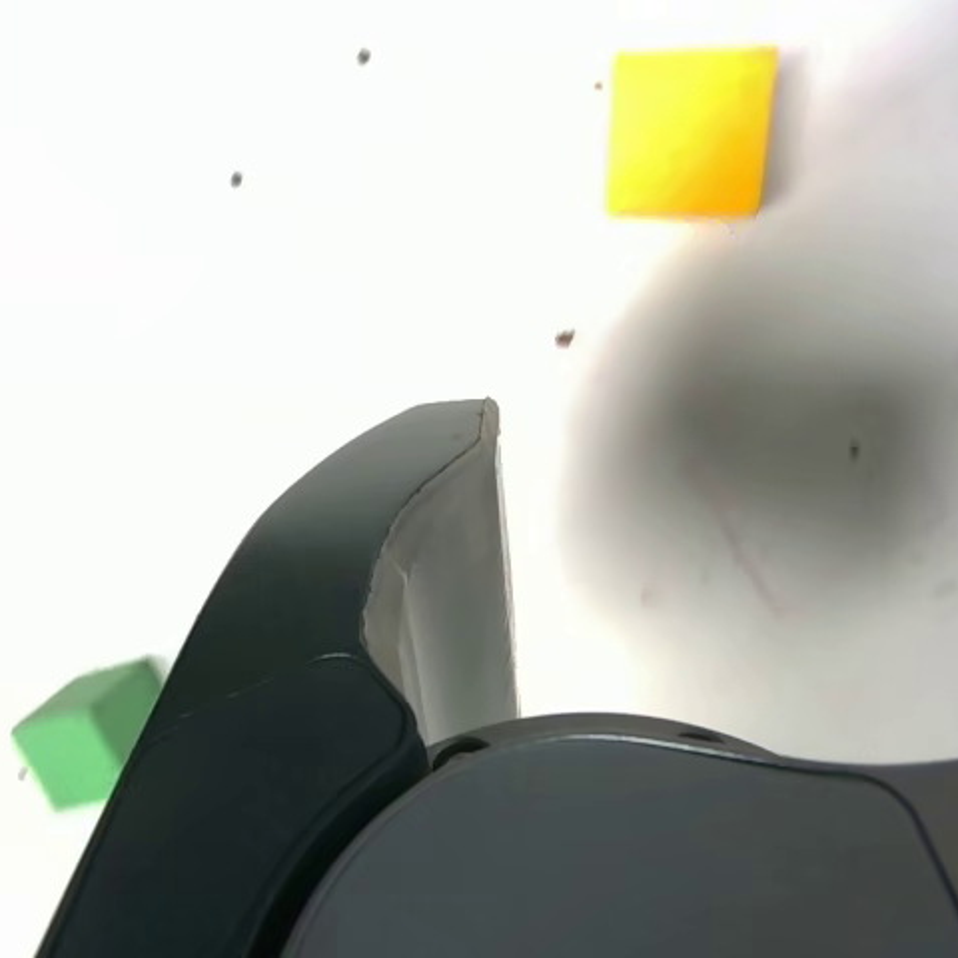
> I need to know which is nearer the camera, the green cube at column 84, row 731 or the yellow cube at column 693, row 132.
The yellow cube, I think.
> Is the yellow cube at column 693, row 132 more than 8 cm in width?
No
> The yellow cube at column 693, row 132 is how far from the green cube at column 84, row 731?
Somewhere around 0.293 m.
